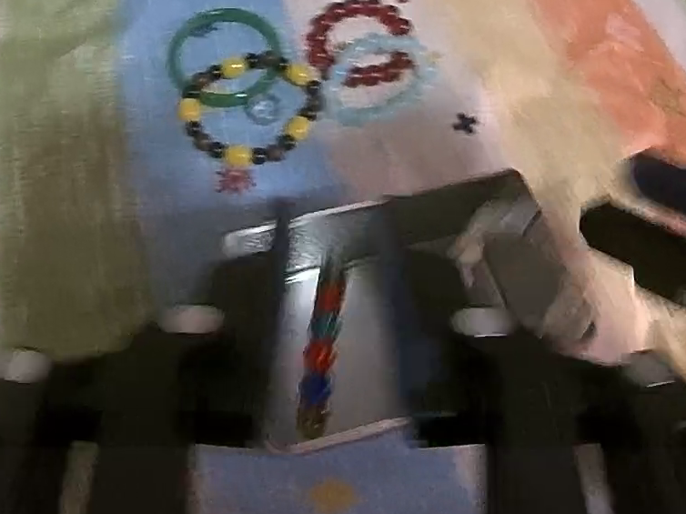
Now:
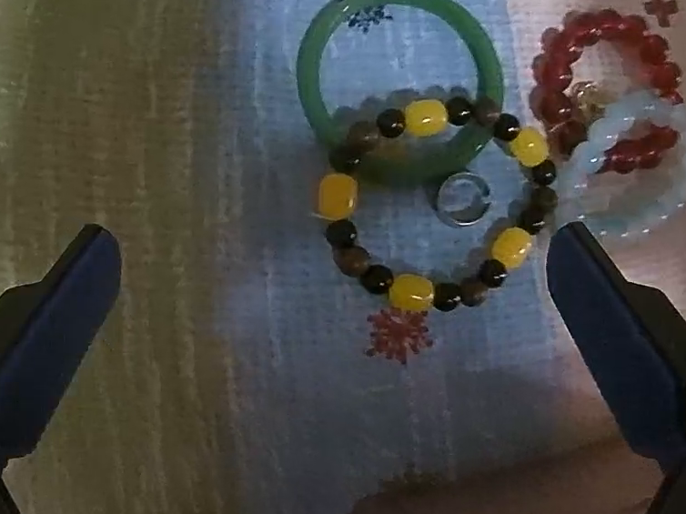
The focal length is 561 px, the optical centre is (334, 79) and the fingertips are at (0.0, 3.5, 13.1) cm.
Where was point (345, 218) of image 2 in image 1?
[195, 120]
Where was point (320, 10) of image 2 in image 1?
[177, 31]
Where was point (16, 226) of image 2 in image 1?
[20, 152]
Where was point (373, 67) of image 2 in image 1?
[209, 54]
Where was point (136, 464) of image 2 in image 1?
[88, 262]
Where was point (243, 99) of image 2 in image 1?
[139, 77]
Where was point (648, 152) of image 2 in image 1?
[387, 70]
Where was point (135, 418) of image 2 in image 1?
[87, 236]
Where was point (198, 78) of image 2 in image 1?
[114, 71]
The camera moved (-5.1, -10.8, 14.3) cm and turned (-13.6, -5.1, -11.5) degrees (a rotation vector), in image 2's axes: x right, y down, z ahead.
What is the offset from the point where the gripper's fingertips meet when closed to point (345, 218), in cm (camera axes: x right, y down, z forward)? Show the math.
Same point in image 1: (195, 120)
Lens distortion: small
Without the rotation = (195, 120) rotated by (13.6, 5.1, 11.5) degrees = (253, -37)
Disparity in y = -37 - 218 = -255 px
Pixels from centre = -37 - 79 = -116 px
Depth = (focal length * move down - pixels from centre * move ahead) / disparity = (561 * (-10.8) - (-116) * 14.3) / (-255) = (-6058.8 - (-1658.8)) / (-255) = -4400 / (-255) = 17.3 cm
Right of the camera = (x - centre x) * depth / focal length = (345 - 334) * 17.3 / 561 = 0.3 cm
Down from the camera = (y - centre y) * depth / focal length = (218 - 79) * 17.3 / 561 = 4.3 cm
From the fingertips = (right, down, depth) - fingertips = (0.3, 4.3, 17.3) - (0.0, 3.5, 13.1) = (0.3, 0.8, 4.2) cm
Is that point where the fingertips would close? no
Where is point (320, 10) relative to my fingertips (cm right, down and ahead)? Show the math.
Same point in image 1: (177, 31)
Lens distortion: small
Without the rotation = (177, 31) rotated by (13.6, 5.1, 11.5) degrees = (249, -133)
Disparity in y = -133 - 10 = -143 px
Pixels from centre = -133 - 79 = -212 px
Depth = (focal length * move down - pixels from centre * move ahead) / disparity = (561 * (-10.8) - (-212) * 14.3) / (-143) = (-6058.8 - (-3031.6)) / (-143) = -3027.2 / (-143) = 21.2 cm
Right of the camera = (x - centre x) * depth / focal length = (320 - 334) * 21.2 / 561 = -0.5 cm
Down from the camera = (y - centre y) * depth / focal length = (10 - 79) * 21.2 / 561 = -2.6 cm
From the fingertips = (right, down, depth) - fingertips = (-0.5, -2.6, 21.2) - (0.0, 3.5, 13.1) = (-0.5, -6.1, 8.1) cm
Is that point where the fingertips would close? no
